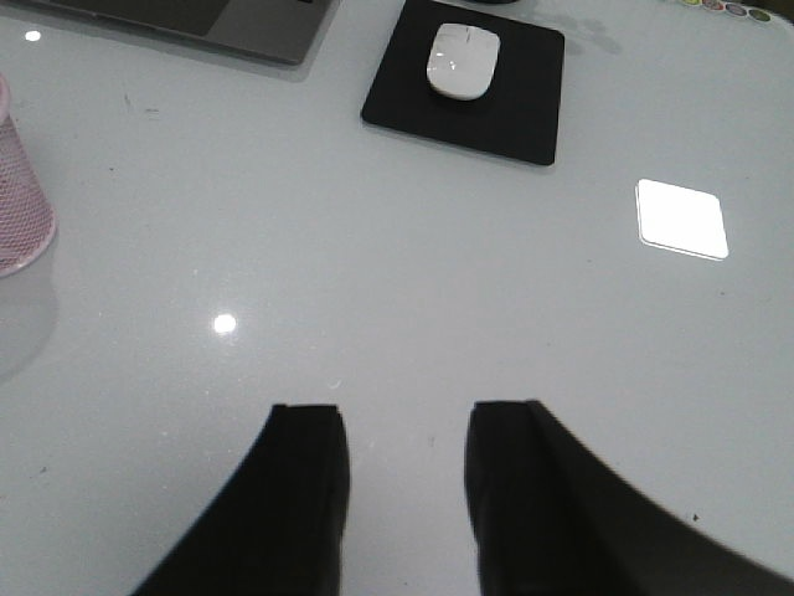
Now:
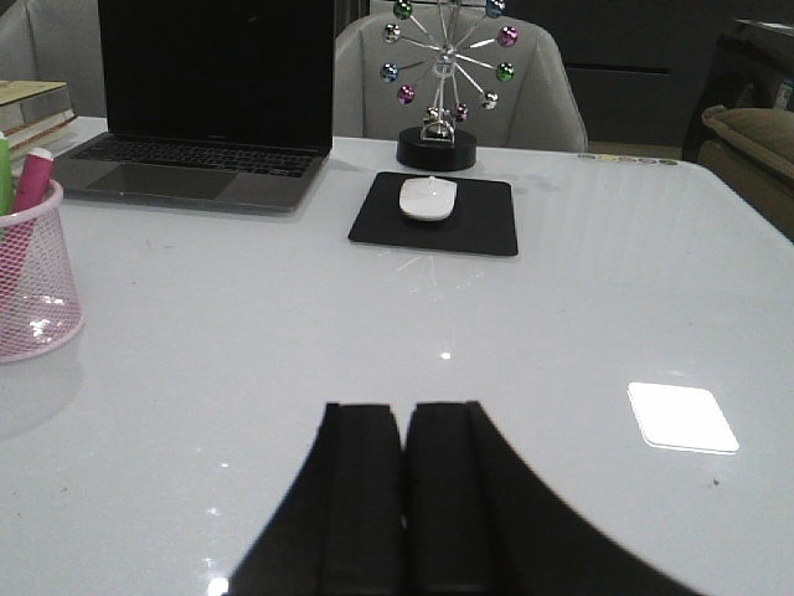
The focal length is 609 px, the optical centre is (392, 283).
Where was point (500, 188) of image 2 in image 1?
[551, 41]
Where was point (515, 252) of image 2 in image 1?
[551, 159]
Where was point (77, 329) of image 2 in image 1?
[49, 240]
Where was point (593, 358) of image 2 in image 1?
[610, 332]
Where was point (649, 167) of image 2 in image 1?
[736, 20]
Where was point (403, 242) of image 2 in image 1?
[425, 130]
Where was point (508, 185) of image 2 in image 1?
[561, 37]
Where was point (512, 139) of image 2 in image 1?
out of view
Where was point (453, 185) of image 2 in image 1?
[496, 41]
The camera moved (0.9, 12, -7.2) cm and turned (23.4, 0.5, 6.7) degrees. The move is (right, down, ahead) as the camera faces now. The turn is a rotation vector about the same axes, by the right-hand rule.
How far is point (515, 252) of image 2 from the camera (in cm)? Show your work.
Same point in image 1: (551, 159)
Lens distortion: small
Corrected for the turn = (551, 159) rotated by (-23.4, -0.5, -6.7) degrees = (544, 393)
Shift in y = 393 - 252 = 141 px
Pixels from centre = 393 - 283 = 110 px
Depth = (focal length * move down - pixels from centre * move ahead) / shift = (609 * 12 - 110 * (-7.2)) / 141 = (7308 - (-792)) / 141 = 8100 / 141 = 57.4 cm
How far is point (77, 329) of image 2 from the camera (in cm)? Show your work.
Same point in image 1: (49, 240)
Lens distortion: small
Corrected for the turn = (49, 240) rotated by (-23.4, -0.5, -6.7) degrees = (29, 542)
Shift in y = 542 - 329 = 213 px
Pixels from centre = 542 - 283 = 259 px
Depth = (focal length * move down - pixels from centre * move ahead) / shift = (609 * 12 - 259 * (-7.2)) / 213 = (7308 - (-1864.8)) / 213 = 9172.8 / 213 = 43.1 cm
